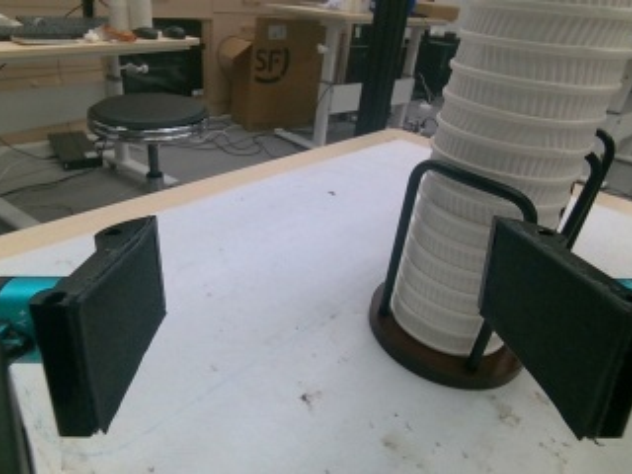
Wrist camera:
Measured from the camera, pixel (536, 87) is 0.194 meters away.
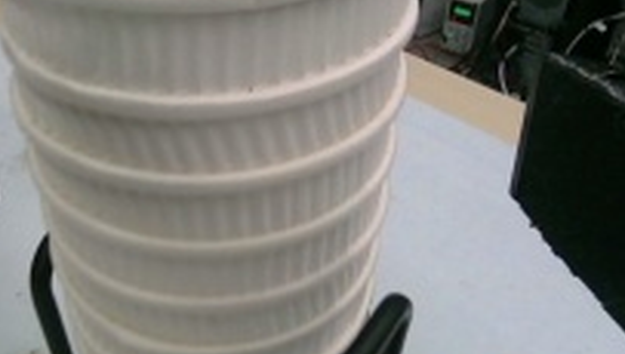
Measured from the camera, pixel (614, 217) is 0.093 meters away.
